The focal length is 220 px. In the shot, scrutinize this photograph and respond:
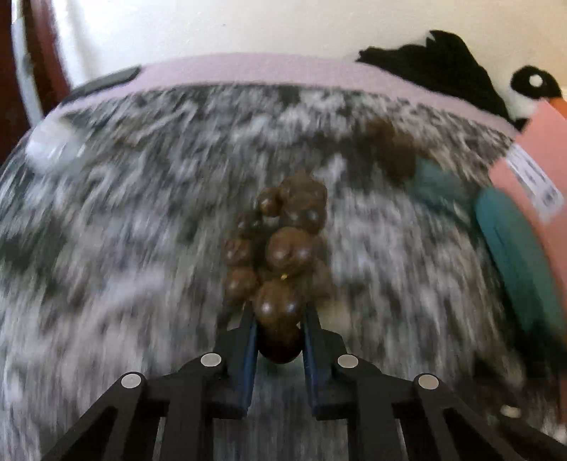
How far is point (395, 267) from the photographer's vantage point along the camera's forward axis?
5.73 inches

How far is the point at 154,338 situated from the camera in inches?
4.56

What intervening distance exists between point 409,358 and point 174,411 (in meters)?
0.13

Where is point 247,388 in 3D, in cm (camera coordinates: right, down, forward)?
(-1.0, 5.0, 6.6)

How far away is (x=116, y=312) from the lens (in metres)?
0.12

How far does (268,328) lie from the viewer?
0.305ft

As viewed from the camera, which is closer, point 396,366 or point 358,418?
point 358,418

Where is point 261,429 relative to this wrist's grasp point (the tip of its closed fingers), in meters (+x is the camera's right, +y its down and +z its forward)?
(-0.009, 0.070, -0.033)

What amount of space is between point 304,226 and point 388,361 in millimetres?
96

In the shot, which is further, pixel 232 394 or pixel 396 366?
pixel 396 366

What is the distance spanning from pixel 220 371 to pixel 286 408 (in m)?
0.07

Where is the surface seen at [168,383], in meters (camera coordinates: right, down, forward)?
(-0.036, 0.048, 0.061)

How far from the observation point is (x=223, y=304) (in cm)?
12.7

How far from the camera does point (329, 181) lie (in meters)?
0.17

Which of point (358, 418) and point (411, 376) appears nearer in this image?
point (358, 418)

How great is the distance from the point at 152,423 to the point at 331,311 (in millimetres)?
110

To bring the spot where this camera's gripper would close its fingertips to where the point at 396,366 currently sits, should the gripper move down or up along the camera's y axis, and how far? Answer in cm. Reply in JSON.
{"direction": "down", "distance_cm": 4.3}

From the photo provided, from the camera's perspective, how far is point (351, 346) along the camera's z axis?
0.393 feet

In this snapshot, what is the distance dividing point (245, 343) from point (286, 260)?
0.127 feet

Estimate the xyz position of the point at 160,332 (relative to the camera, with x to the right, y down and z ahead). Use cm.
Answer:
(-6.9, 5.5, 11.7)

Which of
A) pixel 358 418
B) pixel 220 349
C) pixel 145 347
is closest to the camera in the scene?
pixel 358 418

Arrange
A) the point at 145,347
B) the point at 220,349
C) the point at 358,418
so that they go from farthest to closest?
the point at 145,347 > the point at 220,349 > the point at 358,418

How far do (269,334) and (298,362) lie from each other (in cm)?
3.8

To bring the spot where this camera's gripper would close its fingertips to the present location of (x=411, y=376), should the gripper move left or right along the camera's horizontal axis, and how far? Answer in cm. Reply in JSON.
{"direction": "right", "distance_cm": 8.4}

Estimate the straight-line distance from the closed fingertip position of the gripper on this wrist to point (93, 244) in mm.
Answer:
141

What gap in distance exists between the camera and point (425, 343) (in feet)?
0.39

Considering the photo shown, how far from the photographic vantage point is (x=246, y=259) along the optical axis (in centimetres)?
11.7
